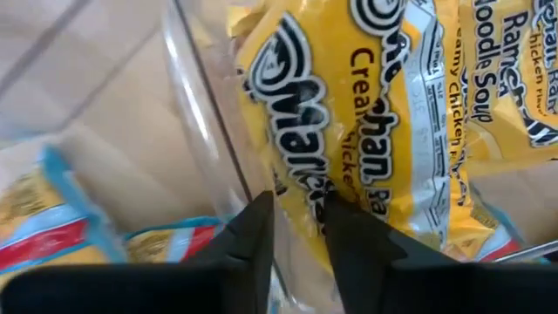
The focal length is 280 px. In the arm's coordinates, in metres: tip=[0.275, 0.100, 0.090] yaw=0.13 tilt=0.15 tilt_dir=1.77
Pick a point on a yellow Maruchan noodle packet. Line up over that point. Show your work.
Yellow Maruchan noodle packet: pixel (508, 26)
Going straight down, the gripper lands at: (306, 206)
Offset right in the picture ~ 0.085 m
Offset up in the picture ~ 0.071 m
Picture right, in the arm's axes = (cos(yaw), sin(yaw)) = (cos(0.13), sin(0.13)) = (0.992, 0.130)
Picture up, in the arm's axes = (-sin(yaw), cos(yaw)) = (-0.130, 0.992)
Move = offset right * picture right + offset up * picture up = 0.085 * (0.992, 0.130) + 0.071 * (-0.130, 0.992) = (0.075, 0.081) m
New position = tip + move = (0.275, 0.100) + (0.075, 0.081) = (0.350, 0.181) m
Distance to move = sqrt(0.075**2 + 0.081**2) = 0.110 m
Lined up before moving (within 0.02 m)? 0.110 >= 0.02, so no
